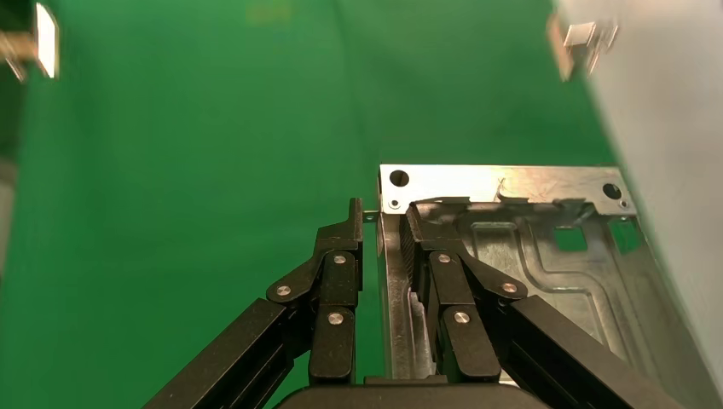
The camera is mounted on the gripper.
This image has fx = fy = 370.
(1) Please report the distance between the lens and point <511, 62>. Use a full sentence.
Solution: The camera sees point <511, 62> at a depth of 15.0 in.
